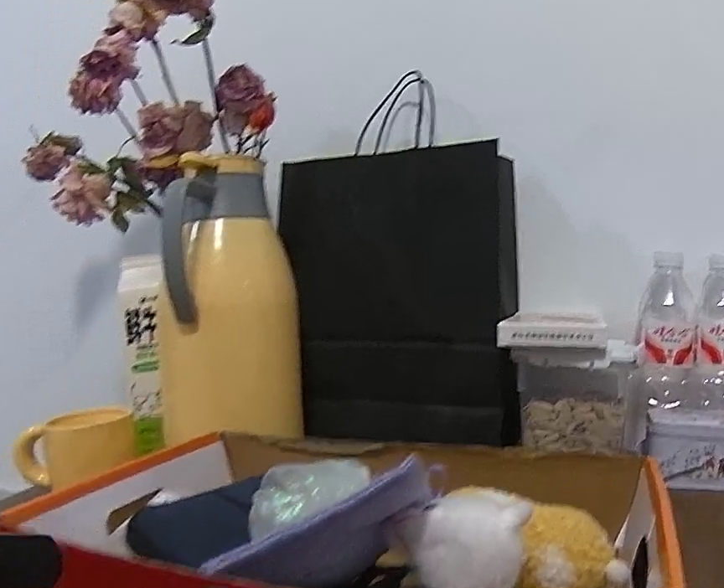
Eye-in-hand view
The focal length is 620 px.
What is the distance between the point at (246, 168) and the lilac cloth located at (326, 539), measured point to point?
42.9 centimetres
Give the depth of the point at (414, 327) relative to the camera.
62.7 centimetres
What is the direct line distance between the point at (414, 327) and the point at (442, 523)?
38.2 centimetres
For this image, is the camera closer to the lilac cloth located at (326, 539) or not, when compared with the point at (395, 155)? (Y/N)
Y
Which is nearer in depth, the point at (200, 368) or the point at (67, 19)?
the point at (200, 368)
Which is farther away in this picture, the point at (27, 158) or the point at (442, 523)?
the point at (27, 158)
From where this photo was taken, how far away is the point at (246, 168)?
58.6 centimetres
